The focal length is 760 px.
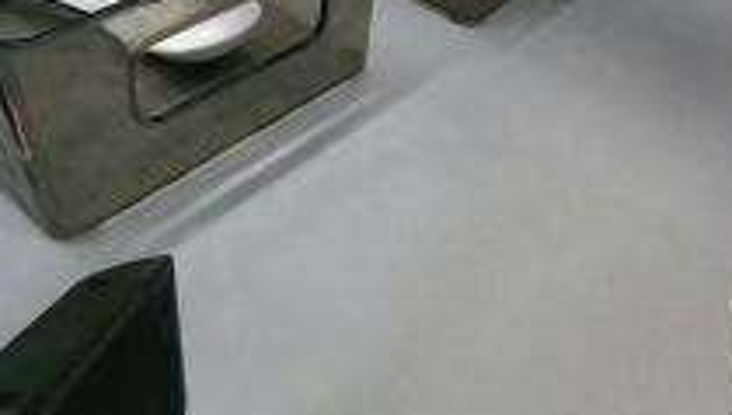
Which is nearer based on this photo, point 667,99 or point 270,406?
point 270,406

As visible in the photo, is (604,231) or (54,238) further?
(604,231)

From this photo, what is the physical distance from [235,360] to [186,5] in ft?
0.349

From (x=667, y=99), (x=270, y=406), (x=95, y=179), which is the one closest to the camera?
(x=270, y=406)

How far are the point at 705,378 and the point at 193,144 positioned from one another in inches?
7.44

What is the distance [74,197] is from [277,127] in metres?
0.086

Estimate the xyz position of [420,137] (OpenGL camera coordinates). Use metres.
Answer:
(0.022, 0.028, -0.304)

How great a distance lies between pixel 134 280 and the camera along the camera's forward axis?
0.309 ft

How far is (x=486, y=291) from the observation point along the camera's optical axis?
0.253 metres

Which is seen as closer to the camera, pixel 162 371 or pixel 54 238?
pixel 162 371

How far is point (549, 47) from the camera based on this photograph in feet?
1.174

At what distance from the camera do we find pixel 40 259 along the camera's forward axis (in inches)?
9.69

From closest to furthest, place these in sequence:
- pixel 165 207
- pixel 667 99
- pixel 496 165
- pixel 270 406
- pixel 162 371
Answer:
pixel 162 371
pixel 270 406
pixel 165 207
pixel 496 165
pixel 667 99

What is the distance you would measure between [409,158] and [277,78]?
0.058 metres

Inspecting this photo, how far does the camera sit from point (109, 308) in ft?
0.286

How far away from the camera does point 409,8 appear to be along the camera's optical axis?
1.209 ft

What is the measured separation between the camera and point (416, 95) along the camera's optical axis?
0.323 meters

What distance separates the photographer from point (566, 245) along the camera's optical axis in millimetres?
271

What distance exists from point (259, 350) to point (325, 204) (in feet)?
0.215

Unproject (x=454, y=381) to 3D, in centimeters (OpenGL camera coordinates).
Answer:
(2.7, -5.3, -22.8)

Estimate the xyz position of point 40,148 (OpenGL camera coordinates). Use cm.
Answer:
(-9.3, 1.7, -22.3)

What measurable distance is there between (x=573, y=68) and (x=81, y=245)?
0.225m

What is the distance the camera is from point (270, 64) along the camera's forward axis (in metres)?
0.276
